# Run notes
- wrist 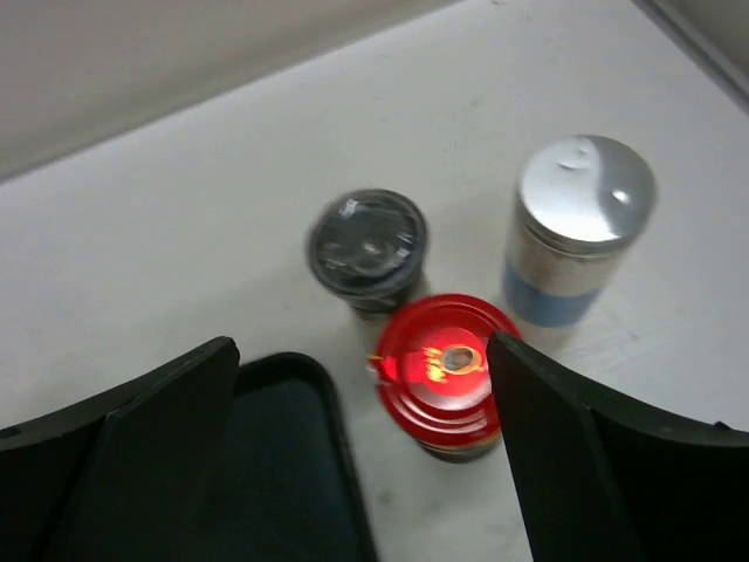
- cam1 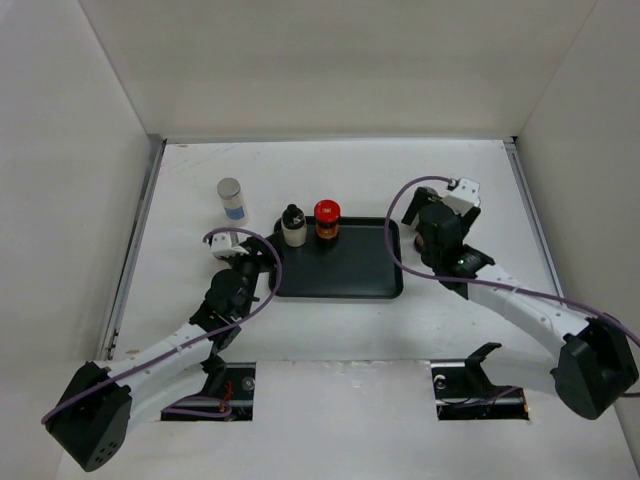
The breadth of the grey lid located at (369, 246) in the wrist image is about 6.1 centimeters.
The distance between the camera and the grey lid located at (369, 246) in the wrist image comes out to 22.9 centimeters.
